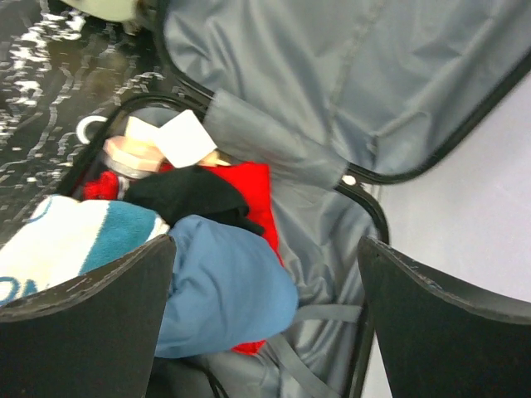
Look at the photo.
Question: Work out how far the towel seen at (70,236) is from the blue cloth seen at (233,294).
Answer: 14.8 cm

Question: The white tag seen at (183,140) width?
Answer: 5.7 cm

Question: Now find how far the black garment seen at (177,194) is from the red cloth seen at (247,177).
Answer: 13.1 cm

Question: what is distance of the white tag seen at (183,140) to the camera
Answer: 39.4 cm

